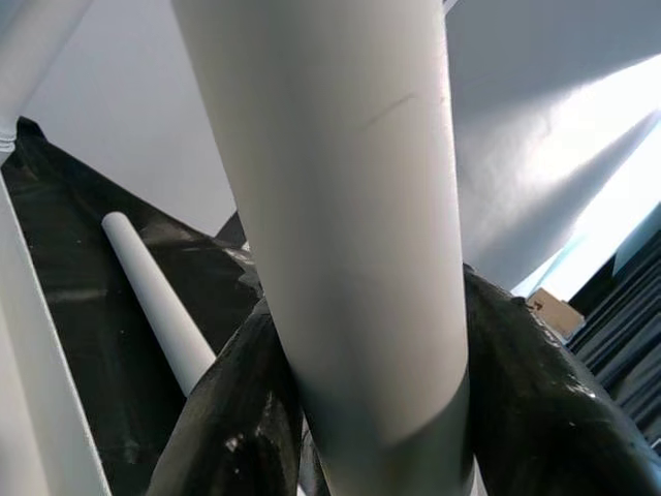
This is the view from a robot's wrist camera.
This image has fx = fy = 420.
**For the log: distance between the surface at (506, 361) and the surface at (293, 396)? [cm] Tell me briefly.**
That's roughly 3.3 centimeters.

**For the log: distance between the surface at (104, 436) and the surface at (432, 366)? [cm] Tell me briefly.**
That's roughly 23.9 centimeters.

**For the log: distance between the surface at (277, 341) and the surface at (86, 289)? [cm] Tell me briefly.**
That's roughly 30.4 centimeters.

**What's the depth to the surface at (432, 366)? [cm] Tell me briefly.**
Close to 6.1 centimeters.

**I want to know how far the surface at (277, 341) is from the camera. [cm] Tell me briefly.**
That's 7.1 centimeters.

**In terms of depth, which comes first from the camera: the surface at (104, 436) or the surface at (86, 289)? Tell me briefly.**
Going with the surface at (104, 436).

**Does the surface at (379, 173) sit beyond the 6.9 centimeters mark from the camera?**
No

